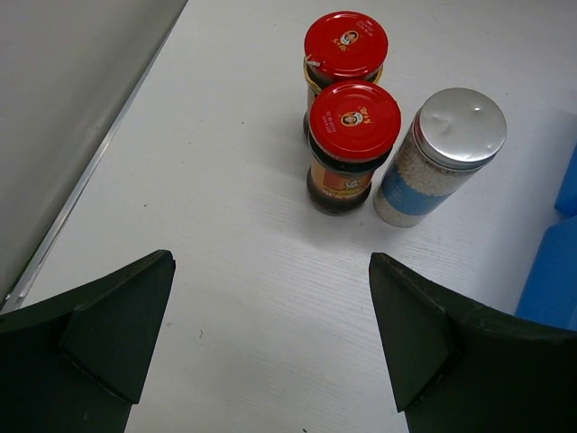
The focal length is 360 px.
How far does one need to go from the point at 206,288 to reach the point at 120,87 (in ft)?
0.959

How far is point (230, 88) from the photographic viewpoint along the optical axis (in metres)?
0.426

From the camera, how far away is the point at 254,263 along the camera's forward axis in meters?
0.361

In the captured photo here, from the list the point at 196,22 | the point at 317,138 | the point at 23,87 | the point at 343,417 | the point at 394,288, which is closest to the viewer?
the point at 394,288

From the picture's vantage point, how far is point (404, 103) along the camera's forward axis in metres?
0.409

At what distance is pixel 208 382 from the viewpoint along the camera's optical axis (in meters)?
0.330

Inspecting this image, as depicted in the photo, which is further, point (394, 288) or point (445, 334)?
point (394, 288)

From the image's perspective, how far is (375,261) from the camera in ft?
0.460

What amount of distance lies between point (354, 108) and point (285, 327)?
0.687ft

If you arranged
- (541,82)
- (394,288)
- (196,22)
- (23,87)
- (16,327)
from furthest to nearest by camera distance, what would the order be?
(196,22), (541,82), (23,87), (394,288), (16,327)

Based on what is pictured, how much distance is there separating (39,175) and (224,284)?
24.7 centimetres

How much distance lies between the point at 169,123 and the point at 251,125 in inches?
3.89

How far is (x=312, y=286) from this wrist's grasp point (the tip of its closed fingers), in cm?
21.1

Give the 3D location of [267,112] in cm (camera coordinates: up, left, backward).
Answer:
(12.6, 1.7, -41.3)

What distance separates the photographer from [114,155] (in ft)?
1.334

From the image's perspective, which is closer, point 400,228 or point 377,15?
point 400,228

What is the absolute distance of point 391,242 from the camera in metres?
0.362

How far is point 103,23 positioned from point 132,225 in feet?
0.773

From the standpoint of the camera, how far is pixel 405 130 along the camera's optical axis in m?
0.397

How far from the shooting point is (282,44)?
44.2cm

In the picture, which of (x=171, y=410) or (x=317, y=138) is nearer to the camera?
(x=317, y=138)

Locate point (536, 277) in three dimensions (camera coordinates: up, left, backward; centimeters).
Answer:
(-5.4, -24.0, -32.9)

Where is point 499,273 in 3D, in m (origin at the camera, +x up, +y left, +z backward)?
(-0.053, -0.216, -0.348)

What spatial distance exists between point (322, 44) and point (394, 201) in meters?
0.146

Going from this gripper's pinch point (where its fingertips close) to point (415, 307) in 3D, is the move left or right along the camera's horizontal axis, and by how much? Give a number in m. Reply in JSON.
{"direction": "right", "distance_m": 0.042}

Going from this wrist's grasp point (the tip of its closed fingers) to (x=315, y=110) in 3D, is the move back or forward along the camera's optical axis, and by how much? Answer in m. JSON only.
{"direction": "forward", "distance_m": 0.107}

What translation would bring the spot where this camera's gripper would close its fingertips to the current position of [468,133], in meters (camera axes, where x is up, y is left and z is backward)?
(0.073, -0.127, -0.079)
